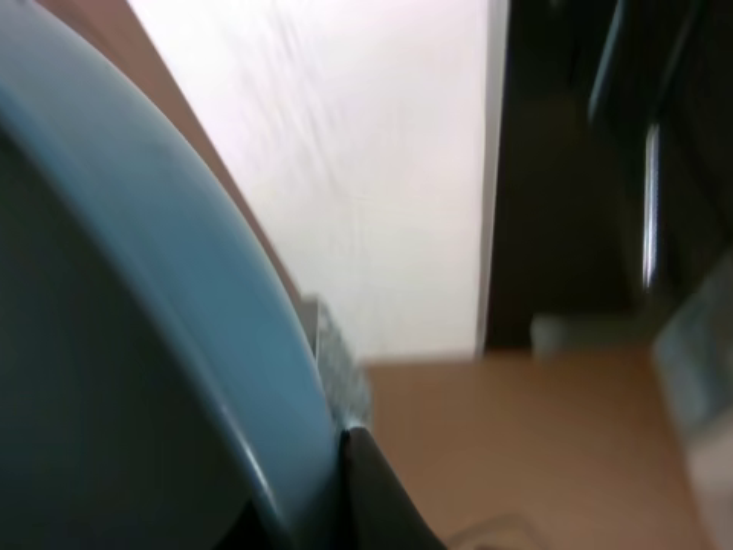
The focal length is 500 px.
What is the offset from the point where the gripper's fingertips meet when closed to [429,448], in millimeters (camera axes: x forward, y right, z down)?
(1079, 154, 372)

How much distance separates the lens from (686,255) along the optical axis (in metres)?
1.15

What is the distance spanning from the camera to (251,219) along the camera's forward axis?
2.531 ft

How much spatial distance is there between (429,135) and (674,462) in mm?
916

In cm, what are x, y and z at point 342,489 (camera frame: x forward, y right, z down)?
(7.4, -0.4, 3.2)

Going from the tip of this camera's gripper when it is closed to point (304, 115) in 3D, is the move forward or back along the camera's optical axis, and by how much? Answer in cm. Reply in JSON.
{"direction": "forward", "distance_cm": 51.1}

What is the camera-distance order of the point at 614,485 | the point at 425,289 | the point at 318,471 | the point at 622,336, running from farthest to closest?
the point at 622,336, the point at 614,485, the point at 425,289, the point at 318,471

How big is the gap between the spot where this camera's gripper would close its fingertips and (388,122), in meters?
0.58

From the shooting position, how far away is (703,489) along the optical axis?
1.06m

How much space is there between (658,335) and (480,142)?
0.89m

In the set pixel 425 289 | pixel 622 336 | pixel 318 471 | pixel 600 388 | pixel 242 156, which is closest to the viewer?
pixel 318 471

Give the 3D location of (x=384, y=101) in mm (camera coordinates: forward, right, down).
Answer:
(596, 20, -207)

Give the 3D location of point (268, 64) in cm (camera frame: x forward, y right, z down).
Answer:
(54.2, -11.0, -23.3)

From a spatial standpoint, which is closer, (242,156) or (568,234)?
(242,156)

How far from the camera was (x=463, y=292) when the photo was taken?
3.315ft

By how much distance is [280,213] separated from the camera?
0.77m

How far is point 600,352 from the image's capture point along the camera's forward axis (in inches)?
47.95

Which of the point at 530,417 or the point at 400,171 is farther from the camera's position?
the point at 530,417

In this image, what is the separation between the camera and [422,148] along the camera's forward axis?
667 mm

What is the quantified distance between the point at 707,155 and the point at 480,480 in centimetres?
82.5

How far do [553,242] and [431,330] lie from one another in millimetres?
393

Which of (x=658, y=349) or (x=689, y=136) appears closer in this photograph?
(x=689, y=136)

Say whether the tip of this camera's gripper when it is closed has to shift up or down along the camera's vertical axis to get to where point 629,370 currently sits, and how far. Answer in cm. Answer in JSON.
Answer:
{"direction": "down", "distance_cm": 18.7}

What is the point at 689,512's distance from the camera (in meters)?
1.04

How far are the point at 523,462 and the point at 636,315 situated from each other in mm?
522

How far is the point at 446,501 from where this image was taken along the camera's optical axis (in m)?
1.11

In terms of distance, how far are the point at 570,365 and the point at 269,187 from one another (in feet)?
2.86
